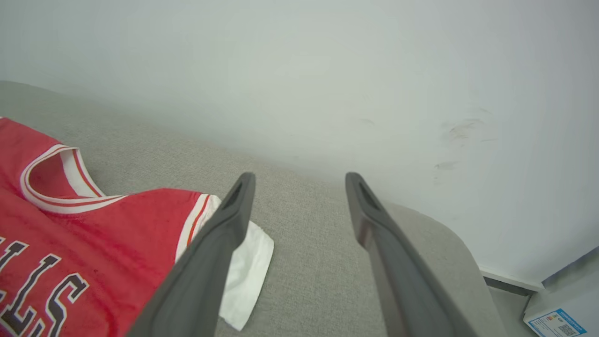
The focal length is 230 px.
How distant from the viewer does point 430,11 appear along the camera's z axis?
1.273ft

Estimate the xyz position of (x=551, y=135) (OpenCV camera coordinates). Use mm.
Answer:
(521, -63, 443)

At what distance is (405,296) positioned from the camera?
61 millimetres

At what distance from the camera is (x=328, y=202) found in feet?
1.216

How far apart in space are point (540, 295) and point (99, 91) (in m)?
1.484

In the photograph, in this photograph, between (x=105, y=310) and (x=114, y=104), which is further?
(x=114, y=104)

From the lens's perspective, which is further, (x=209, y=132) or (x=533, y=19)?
(x=209, y=132)

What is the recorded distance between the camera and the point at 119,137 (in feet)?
1.245

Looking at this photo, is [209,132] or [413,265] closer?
[413,265]

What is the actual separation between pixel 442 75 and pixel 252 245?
0.460 meters

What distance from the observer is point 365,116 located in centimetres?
50.9

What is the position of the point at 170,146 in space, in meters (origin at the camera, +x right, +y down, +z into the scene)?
(-0.224, -0.035, 0.395)

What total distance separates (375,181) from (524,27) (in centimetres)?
40.4

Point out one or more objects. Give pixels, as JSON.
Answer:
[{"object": "blue-and-white sticker", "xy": [559, 325]}]

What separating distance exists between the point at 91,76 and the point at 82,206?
58.1 centimetres

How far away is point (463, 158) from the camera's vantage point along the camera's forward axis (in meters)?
0.510

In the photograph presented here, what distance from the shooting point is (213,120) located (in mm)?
600

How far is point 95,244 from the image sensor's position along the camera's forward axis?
0.226m
